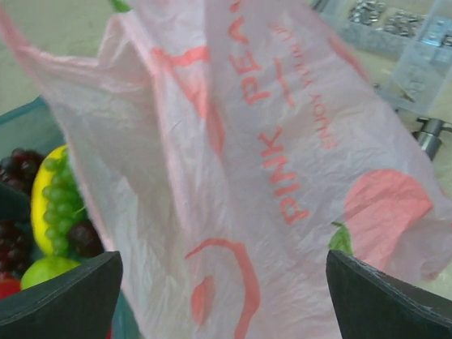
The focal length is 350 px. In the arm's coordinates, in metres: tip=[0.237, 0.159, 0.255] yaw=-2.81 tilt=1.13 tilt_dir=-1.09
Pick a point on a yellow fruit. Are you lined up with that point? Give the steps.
Yellow fruit: at (42, 182)
Going straight down, the gripper lands at: (298, 287)
Error right in the picture ~ -0.309 m
Error up in the picture ~ 0.134 m
Picture right, in the arm's axes = (cos(yaw), sin(yaw)) = (cos(-2.81), sin(-2.81)) = (-0.946, -0.326)
Picture up, in the arm's axes = (-sin(yaw), cos(yaw)) = (0.326, -0.946)
Move = error right * picture right + error up * picture up = -0.309 * (-0.946, -0.326) + 0.134 * (0.326, -0.946) = (0.336, -0.026) m
New position = tip + move = (0.237, 0.159) + (0.336, -0.026) = (0.573, 0.133) m
Distance to move = sqrt(0.336**2 + (-0.026)**2) = 0.337 m
Lined up (within 0.02 m)? 0.337 >= 0.02, so no
